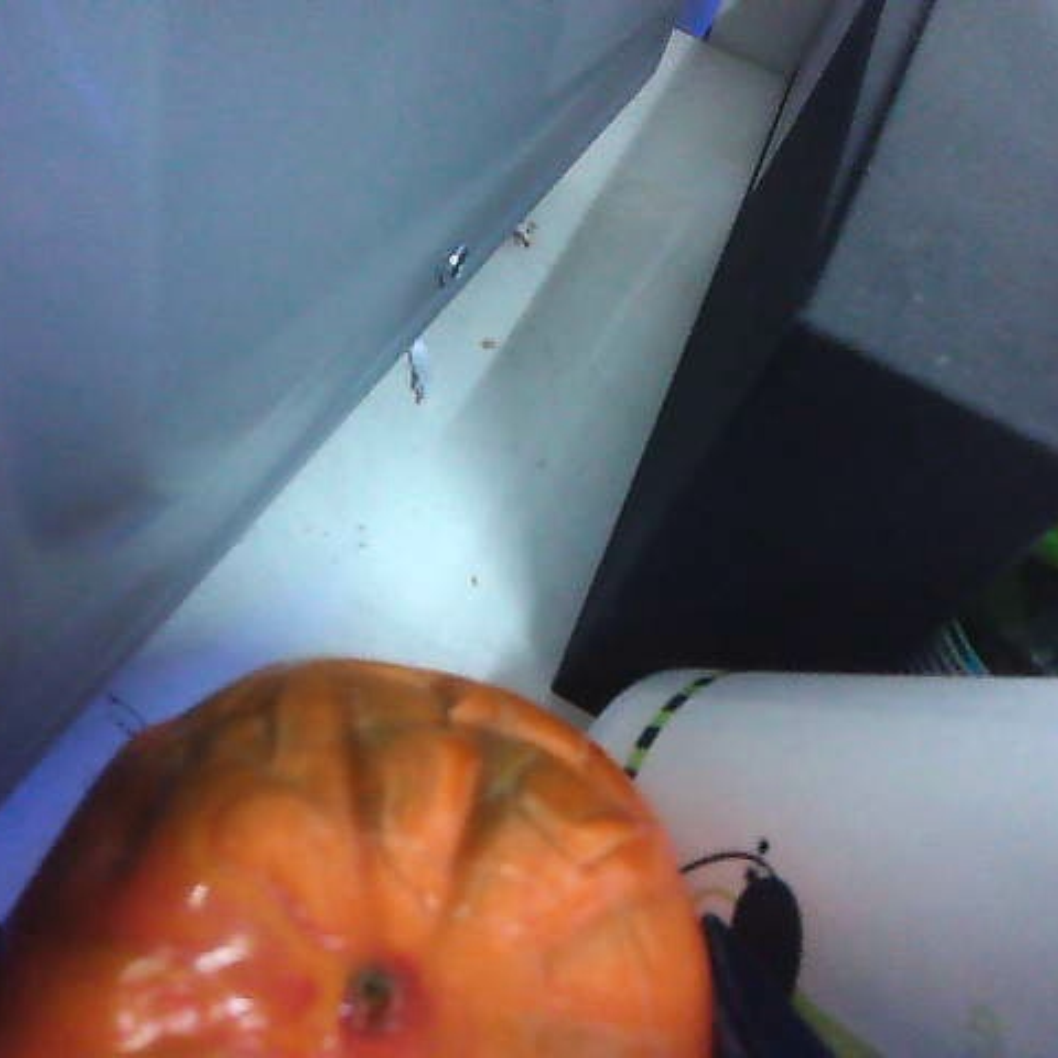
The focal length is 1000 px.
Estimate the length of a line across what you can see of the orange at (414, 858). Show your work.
True size ~ 5.7 cm
Edges: (47, 858), (673, 858)
Apparent size = 673 - 47 = 626 px
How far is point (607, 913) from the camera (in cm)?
8.6
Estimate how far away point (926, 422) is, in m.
0.11
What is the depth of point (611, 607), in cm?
15.1
